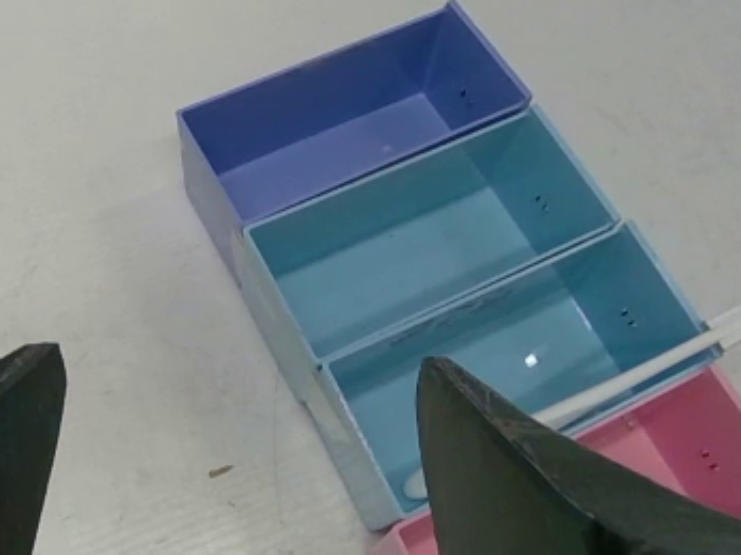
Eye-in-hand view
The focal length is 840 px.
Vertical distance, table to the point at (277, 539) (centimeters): 0.0
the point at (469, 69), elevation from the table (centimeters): 5.5
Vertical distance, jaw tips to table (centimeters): 27.3
